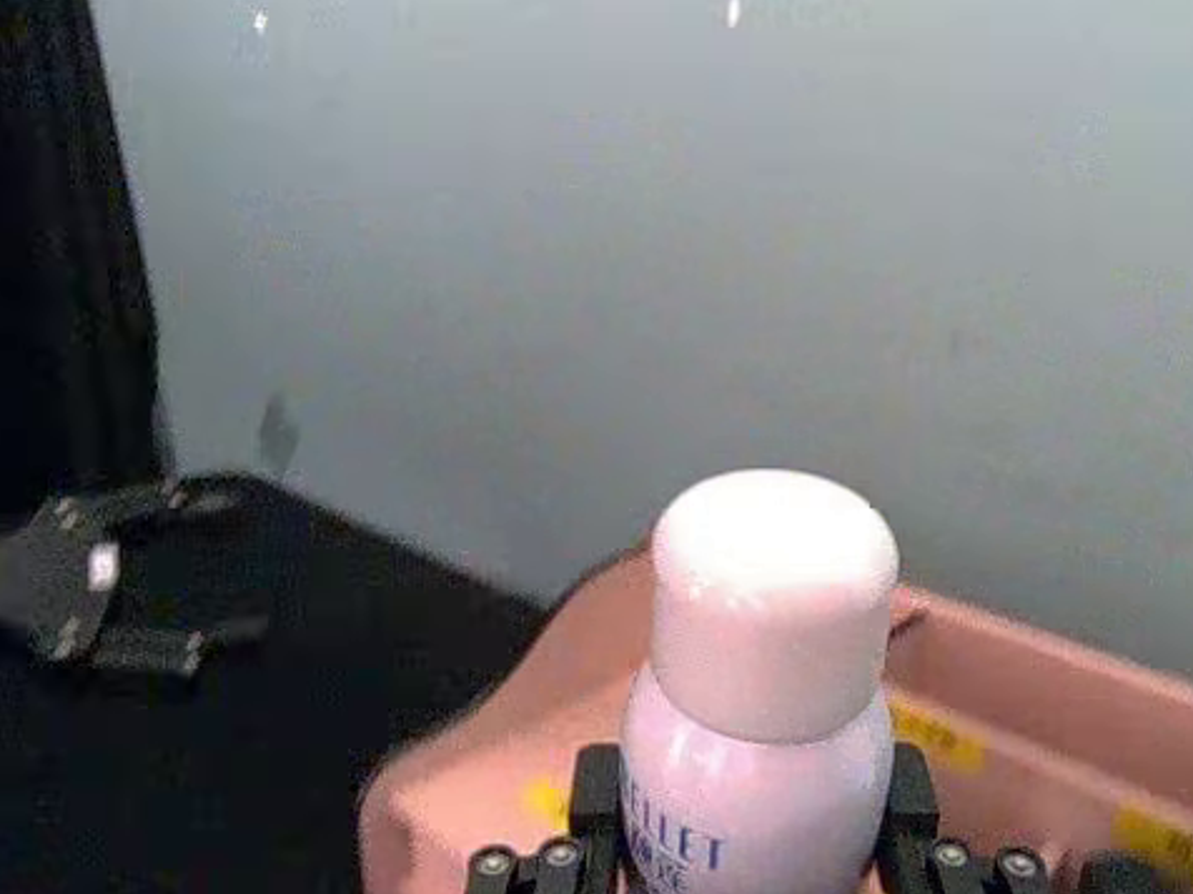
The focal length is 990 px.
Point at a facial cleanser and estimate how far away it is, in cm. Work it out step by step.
Position in the image: (755, 745)
Edges: (623, 730), (891, 737)
Size in the image = sqrt((891 - 623)^2 + (737 - 730)^2) = 268 px
True size: about 3.8 cm
Distance = focal length * true size / size in the image = 990 * 3.8 / 268 = 14.0 cm
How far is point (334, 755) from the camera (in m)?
0.50
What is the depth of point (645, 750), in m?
0.14
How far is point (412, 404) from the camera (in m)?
0.71
